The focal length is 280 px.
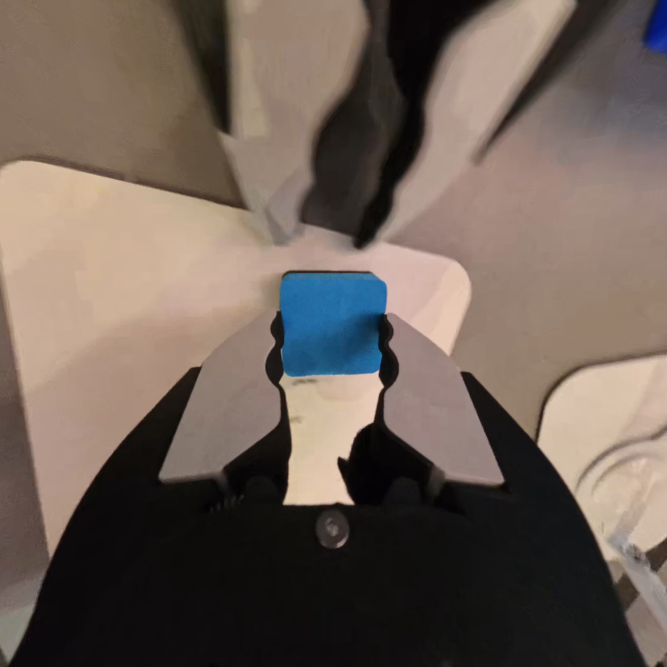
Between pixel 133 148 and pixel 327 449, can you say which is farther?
pixel 327 449

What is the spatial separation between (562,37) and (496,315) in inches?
4.95

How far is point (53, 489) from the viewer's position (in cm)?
16.9

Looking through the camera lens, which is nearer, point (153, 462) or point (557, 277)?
point (153, 462)

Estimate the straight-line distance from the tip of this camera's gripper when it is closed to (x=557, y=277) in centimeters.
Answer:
13.8

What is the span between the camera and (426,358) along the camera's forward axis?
98 millimetres

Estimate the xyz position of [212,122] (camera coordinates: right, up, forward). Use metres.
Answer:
(-0.051, 0.089, 0.119)

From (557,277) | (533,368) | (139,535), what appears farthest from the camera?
(533,368)

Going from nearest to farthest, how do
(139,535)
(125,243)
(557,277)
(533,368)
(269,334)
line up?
1. (139,535)
2. (269,334)
3. (125,243)
4. (557,277)
5. (533,368)

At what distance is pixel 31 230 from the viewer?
12.3 centimetres

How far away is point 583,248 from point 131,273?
24.3cm

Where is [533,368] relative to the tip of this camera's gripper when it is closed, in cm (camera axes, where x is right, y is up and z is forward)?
(13.5, -3.2, 4.3)

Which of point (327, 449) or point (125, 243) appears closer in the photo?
point (125, 243)

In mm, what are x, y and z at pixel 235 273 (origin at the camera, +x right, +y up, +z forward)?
(-49, 30, 140)

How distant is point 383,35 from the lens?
0.115 m

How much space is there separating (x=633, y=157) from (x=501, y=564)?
21.1 centimetres

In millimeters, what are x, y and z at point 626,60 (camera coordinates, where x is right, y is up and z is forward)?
(137, 128, 131)

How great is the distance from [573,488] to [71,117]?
0.390 meters

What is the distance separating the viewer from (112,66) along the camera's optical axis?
0.108 m

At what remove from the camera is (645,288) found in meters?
0.177

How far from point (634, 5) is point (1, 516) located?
425 millimetres

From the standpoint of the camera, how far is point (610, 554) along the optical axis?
0.898ft

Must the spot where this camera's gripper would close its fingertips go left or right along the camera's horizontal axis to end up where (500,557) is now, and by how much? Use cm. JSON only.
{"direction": "right", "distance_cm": 2.8}

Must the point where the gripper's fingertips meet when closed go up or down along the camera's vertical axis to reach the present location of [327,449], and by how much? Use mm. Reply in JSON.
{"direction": "down", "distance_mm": 85}

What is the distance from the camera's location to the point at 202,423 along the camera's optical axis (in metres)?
0.073

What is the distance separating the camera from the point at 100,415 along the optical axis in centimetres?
15.6
